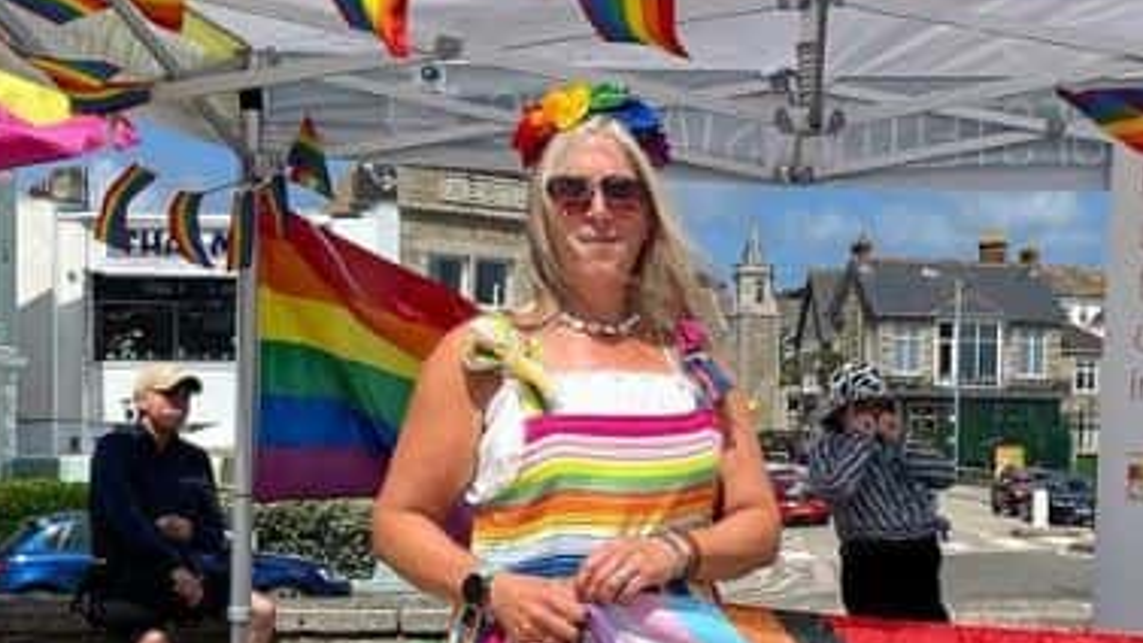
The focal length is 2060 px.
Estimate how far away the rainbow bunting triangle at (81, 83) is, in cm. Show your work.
Edges: (39, 78), (151, 88)
True size ≈ 28.8 cm
Apparent size = √((151 − 39)² + (88 − 78)²) = 112 px
Depth = focal length × true size / apparent size = 2060 × 28.8 / 112 = 529.7 cm
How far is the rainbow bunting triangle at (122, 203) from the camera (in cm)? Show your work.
Edges: (140, 162), (102, 244)
True size ≈ 29.4 cm
Apparent size = √((140 − 102)² + (244 − 162)²) = 90 px
Depth = focal length × true size / apparent size = 2060 × 29.4 / 90 = 672.9 cm
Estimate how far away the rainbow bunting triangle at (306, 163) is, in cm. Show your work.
Edges: (303, 117), (326, 200)
True size ≈ 27.3 cm
Apparent size = √((326 − 303)² + (200 − 117)²) = 86 px
Depth = focal length × true size / apparent size = 2060 × 27.3 / 86 = 653.9 cm
